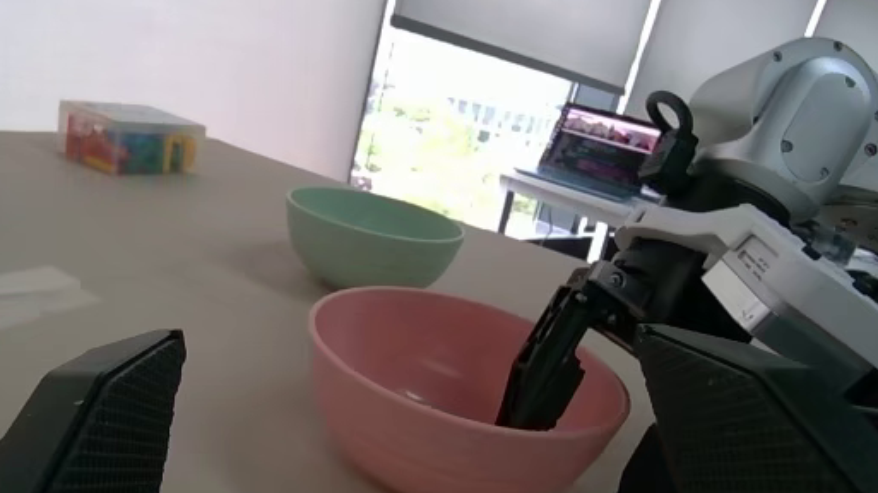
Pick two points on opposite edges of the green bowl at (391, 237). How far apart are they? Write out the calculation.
Real size ≈ 12.1 cm
Edge pixels: (290, 237), (462, 237)
Apparent size = 462 - 290 = 172 px
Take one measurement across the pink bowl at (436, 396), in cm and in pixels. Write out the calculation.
Real size ≈ 11.0 cm
Edge pixels: (313, 347), (595, 459)
Apparent size = √((595 - 313)² + (459 - 347)²) = 303 px
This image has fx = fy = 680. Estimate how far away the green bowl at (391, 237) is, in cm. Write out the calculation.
Depth = focal length · real size / apparent size = 680 · 12.1 / 172 = 47.8 cm
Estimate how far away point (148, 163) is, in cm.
70.2
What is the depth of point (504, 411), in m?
0.28
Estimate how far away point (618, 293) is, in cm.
25.4
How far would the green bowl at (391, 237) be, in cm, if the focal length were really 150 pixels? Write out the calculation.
Depth = focal length · real size / apparent size = 150 · 12.1 / 172 = 10.6 cm
